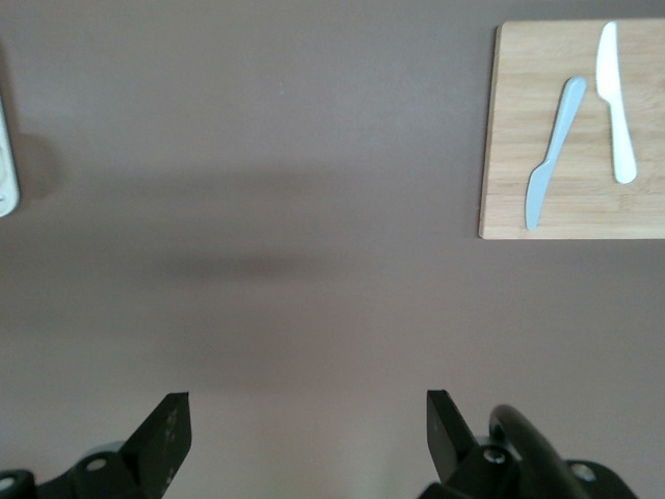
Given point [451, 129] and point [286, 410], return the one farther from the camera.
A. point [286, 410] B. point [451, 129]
A. point [286, 410]
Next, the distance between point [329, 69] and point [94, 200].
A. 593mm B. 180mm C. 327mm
C. 327mm
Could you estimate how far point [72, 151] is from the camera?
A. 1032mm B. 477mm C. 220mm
B. 477mm
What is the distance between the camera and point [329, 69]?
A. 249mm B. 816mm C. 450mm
C. 450mm
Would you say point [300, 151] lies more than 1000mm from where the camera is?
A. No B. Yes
A. No
